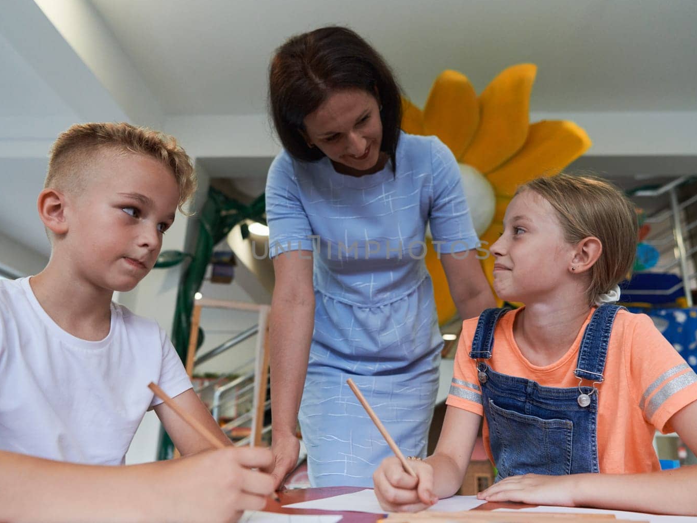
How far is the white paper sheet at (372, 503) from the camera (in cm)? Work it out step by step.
Edges: (284, 506), (484, 502)
Actual size ≈ 22.3 cm
Apparent size = √((484 - 284)² + (506 - 502)²) = 200 px
Focal length ≈ 630 px
Depth = focal length · actual size / apparent size = 630 · 22.3 / 200 = 70.2 cm
